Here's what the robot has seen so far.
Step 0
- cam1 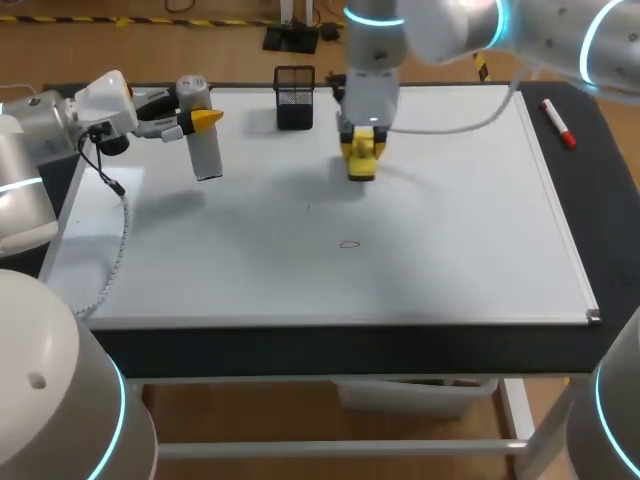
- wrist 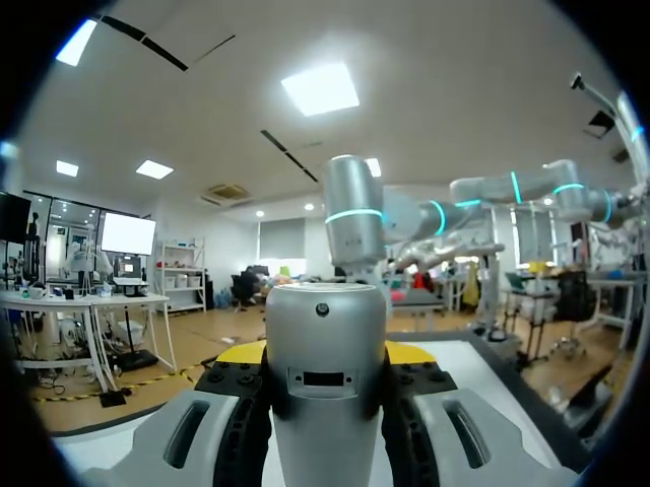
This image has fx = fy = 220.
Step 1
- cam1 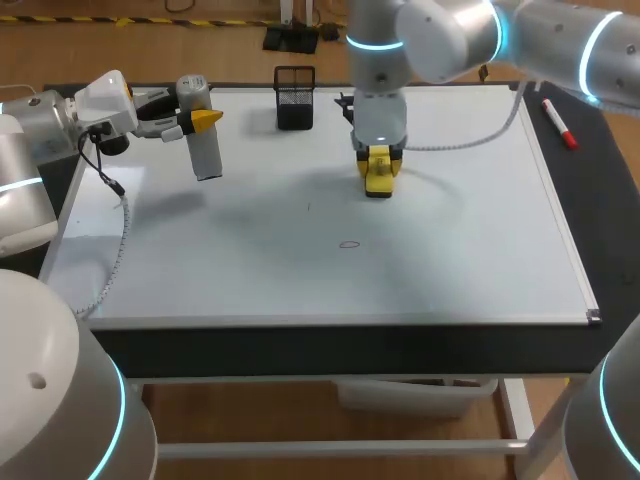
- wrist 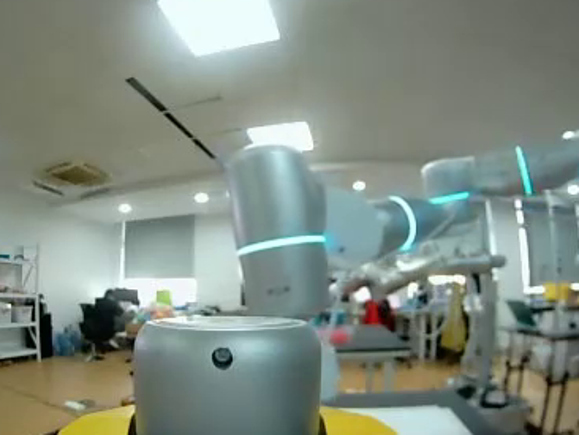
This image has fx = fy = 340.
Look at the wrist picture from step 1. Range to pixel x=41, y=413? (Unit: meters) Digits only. 1.79
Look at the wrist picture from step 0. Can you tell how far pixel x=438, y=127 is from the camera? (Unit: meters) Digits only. 2.05
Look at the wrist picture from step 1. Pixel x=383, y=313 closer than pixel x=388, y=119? no
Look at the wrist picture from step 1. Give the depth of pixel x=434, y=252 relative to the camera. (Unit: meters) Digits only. 1.54
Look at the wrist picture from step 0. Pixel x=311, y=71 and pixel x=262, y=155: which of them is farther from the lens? pixel x=262, y=155
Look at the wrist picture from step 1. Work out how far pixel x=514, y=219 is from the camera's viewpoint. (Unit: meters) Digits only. 5.04
